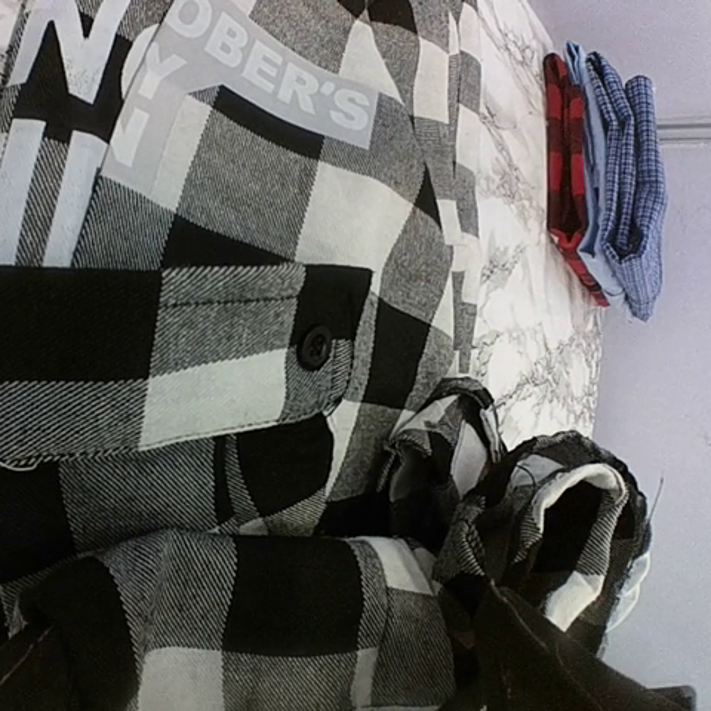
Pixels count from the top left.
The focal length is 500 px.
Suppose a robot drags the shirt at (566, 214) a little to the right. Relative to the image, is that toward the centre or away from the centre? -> away from the centre
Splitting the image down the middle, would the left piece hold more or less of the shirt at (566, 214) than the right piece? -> less
